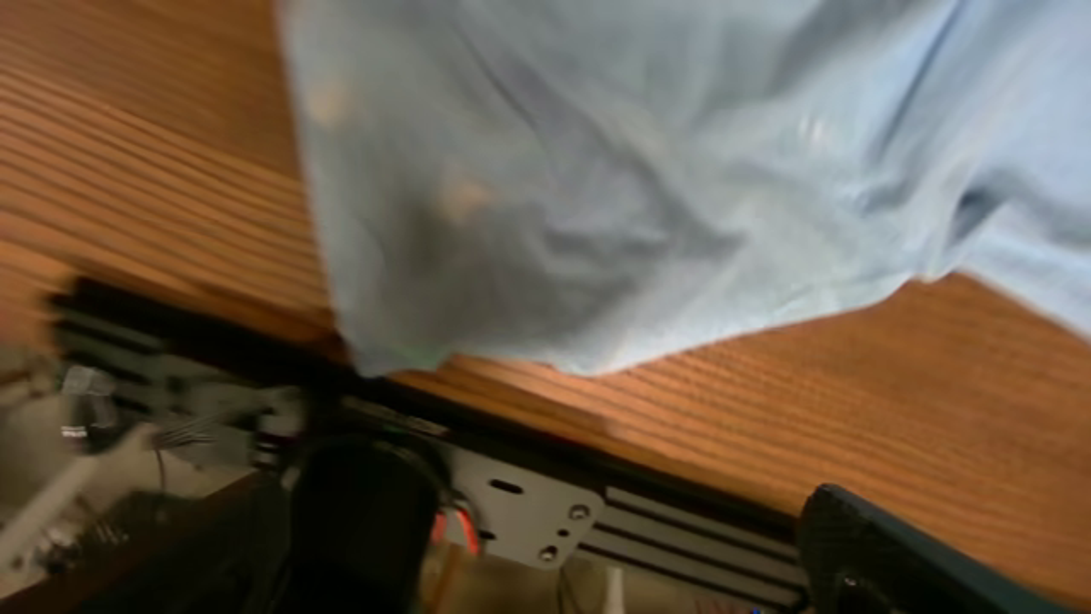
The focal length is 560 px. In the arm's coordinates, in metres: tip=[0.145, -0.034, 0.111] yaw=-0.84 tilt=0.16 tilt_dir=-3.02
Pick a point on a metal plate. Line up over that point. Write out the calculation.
Metal plate: pixel (529, 503)
Going straight down, the gripper lands at: (577, 217)
Error right in the picture ≈ -0.016 m
Error up in the picture ≈ -0.135 m
Picture right, in the arm's axes = (cos(yaw), sin(yaw)) = (cos(-0.84), sin(-0.84)) = (0.667, -0.745)
Picture up, in the arm's axes = (-sin(yaw), cos(yaw)) = (0.745, 0.667)
Move = error right × picture right + error up × picture up = -0.016 × (0.667, -0.745) + (-0.135) × (0.745, 0.667) = (-0.111, -0.078) m
Target = tip + move = (0.145, -0.034) + (-0.111, -0.078) = (0.034, -0.112) m
Length of the move = √((-0.111)² + (-0.078)²) = 0.136 m
Lined up already (within 0.02 m)? 0.136 ≥ 0.02, so no
